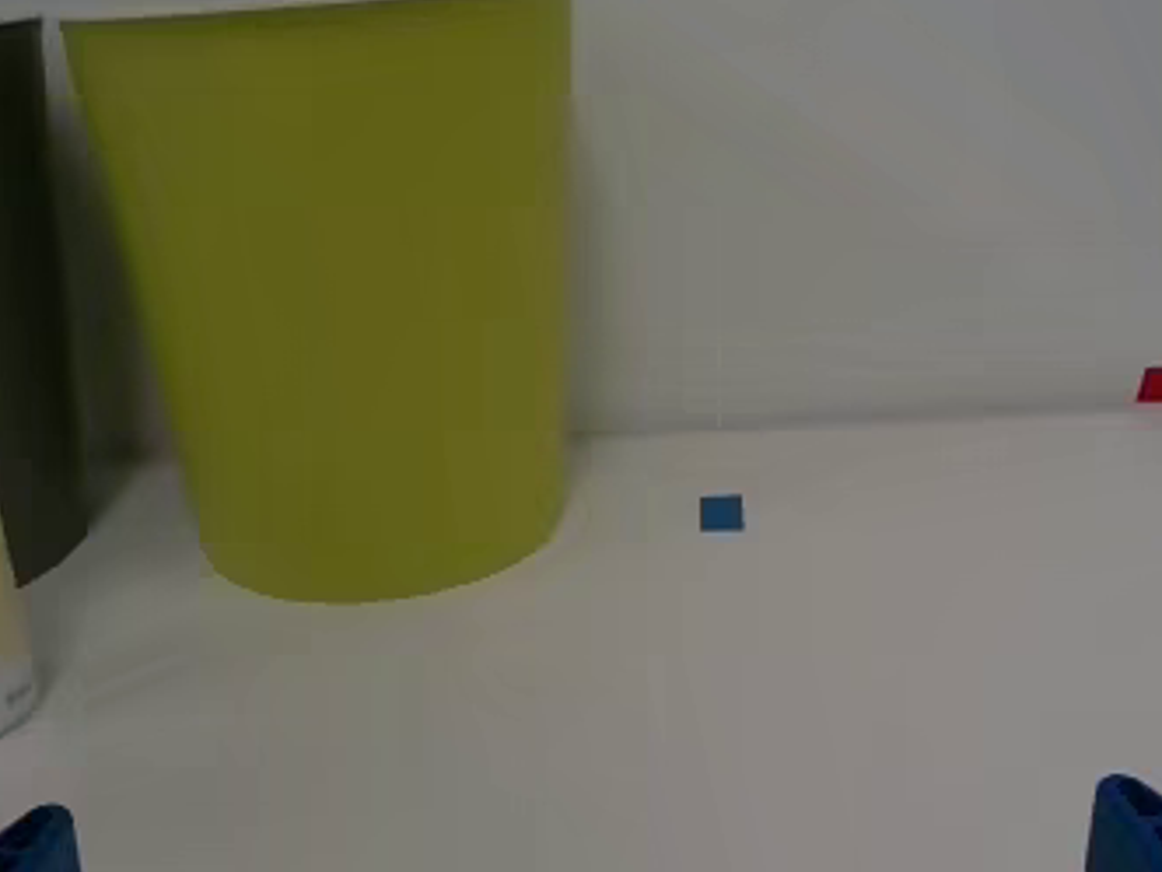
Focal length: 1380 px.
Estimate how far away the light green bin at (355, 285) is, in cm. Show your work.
True span ~ 16.5 cm
Edge pixels: (145, 317), (566, 281)
Span in the image = sqrt((566 - 145)**2 + (317 - 281)**2) = 423 px
Distance from the camera = focal length * true span / span in the image = 1380 * 16.5 / 423 = 53.8 cm
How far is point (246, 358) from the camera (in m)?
0.51
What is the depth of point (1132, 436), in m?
0.66
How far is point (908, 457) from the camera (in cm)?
65.3
